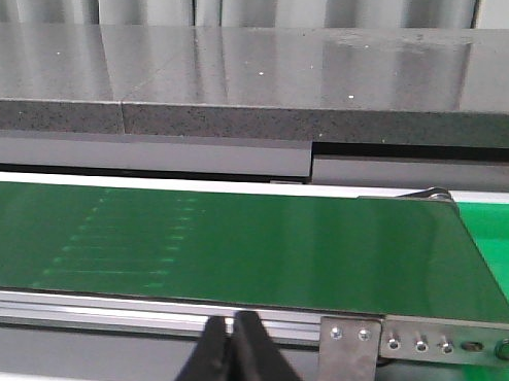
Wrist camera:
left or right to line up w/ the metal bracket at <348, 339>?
right
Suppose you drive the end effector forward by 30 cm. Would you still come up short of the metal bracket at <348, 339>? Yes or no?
no
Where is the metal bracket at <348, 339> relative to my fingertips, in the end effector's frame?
6.6 cm right; 10.1 cm down; 15.4 cm forward
